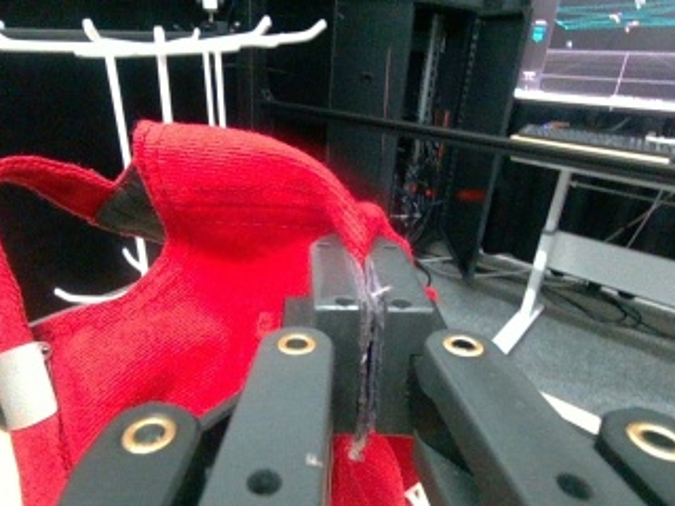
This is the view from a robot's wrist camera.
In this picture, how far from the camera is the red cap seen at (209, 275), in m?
0.161 metres

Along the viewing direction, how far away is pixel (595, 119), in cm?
158.3 centimetres

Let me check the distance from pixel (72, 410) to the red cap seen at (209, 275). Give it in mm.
60 millimetres

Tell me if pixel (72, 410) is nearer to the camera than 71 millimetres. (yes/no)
no

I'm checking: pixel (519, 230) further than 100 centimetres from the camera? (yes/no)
yes

